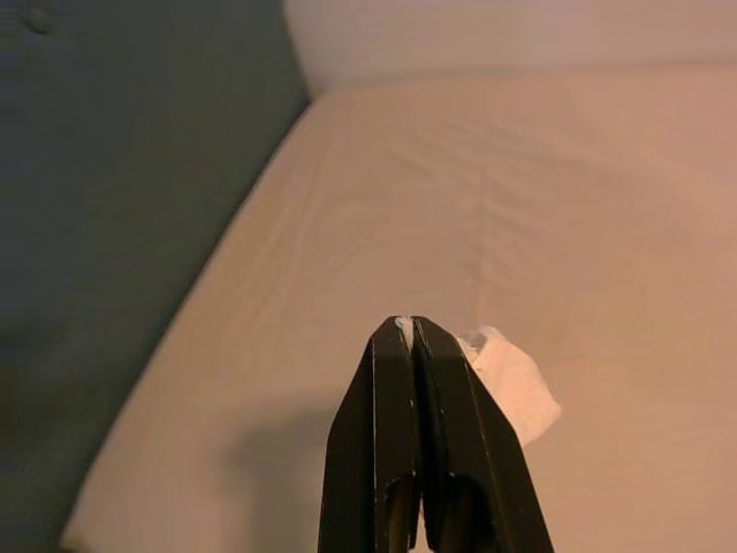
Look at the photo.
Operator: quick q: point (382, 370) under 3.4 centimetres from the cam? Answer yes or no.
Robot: No.
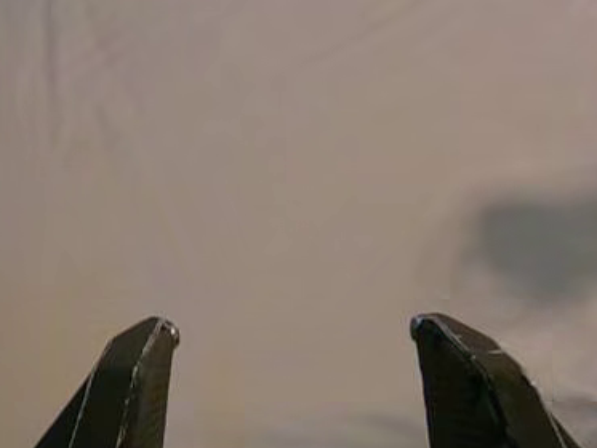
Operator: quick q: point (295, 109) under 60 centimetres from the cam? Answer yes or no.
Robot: Yes.
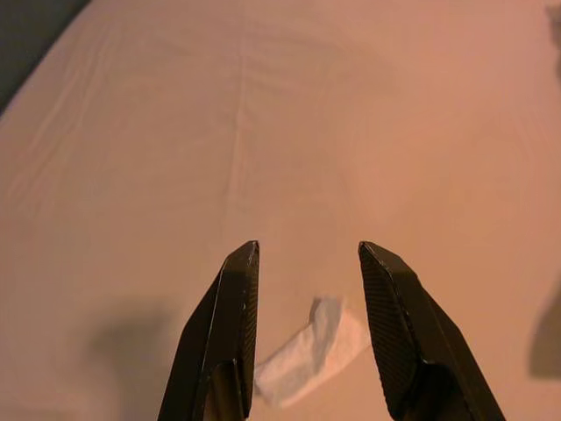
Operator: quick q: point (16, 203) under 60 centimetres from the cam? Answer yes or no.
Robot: Yes.
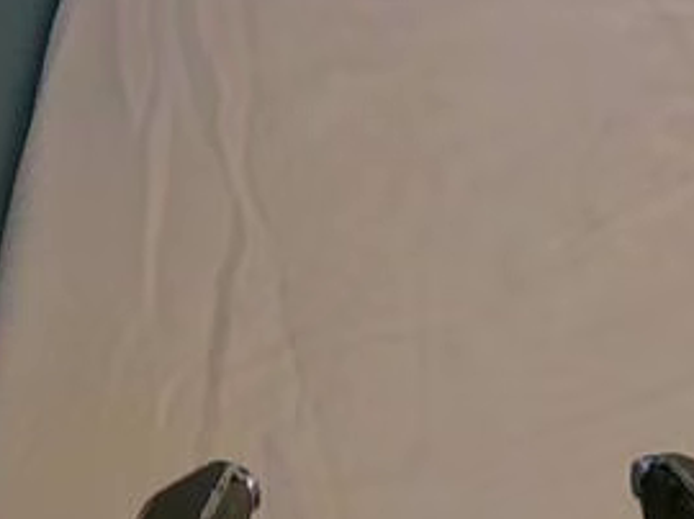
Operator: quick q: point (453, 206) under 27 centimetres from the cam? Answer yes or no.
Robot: No.
